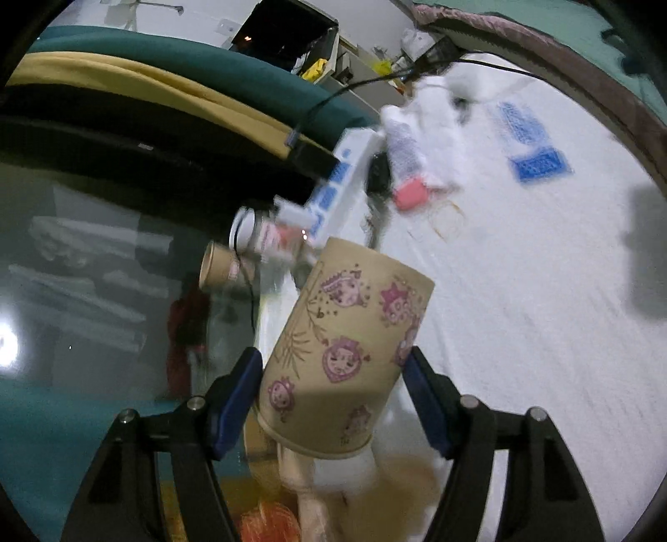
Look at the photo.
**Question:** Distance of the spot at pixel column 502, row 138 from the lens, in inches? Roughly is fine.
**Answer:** ~7 in

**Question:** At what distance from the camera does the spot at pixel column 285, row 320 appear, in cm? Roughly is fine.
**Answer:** ~32 cm

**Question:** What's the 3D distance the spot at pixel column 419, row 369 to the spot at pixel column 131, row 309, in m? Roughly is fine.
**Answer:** ~0.96 m

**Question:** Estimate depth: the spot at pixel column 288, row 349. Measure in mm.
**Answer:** ~95 mm

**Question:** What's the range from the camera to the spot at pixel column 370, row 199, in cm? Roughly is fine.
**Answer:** ~31 cm

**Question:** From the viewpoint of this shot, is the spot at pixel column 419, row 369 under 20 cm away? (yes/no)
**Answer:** Yes

